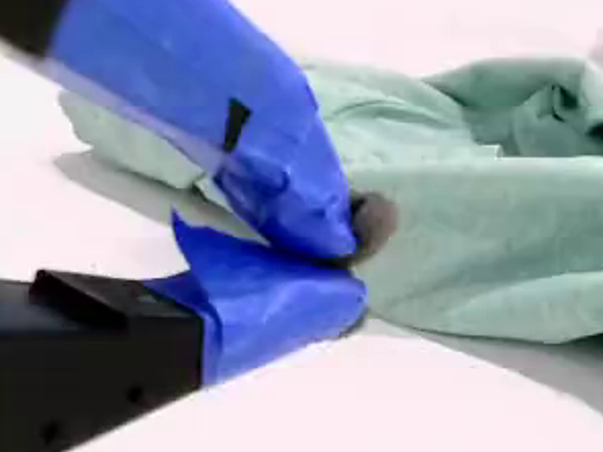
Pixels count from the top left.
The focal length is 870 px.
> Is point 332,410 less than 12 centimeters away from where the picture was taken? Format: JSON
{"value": false}
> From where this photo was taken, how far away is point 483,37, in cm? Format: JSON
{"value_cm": 43.0}
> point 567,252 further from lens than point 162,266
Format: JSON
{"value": false}
